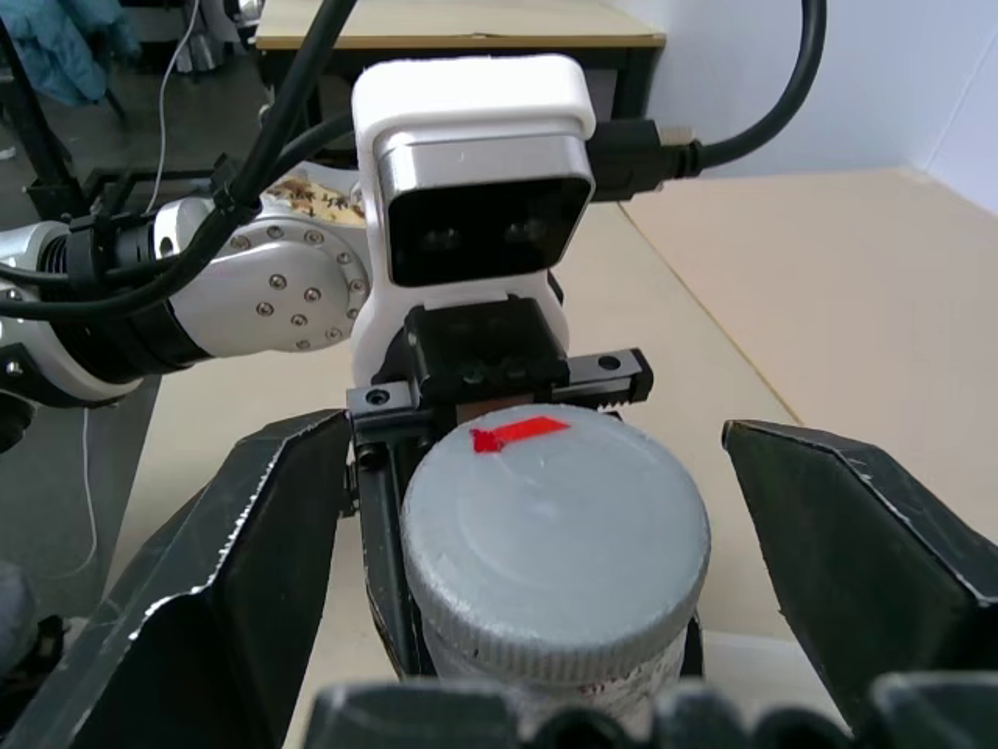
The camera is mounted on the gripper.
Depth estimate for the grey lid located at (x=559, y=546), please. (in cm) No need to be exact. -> 9 cm
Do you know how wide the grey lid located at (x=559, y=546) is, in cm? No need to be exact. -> 5 cm
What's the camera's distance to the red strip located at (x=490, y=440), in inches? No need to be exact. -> 4 in
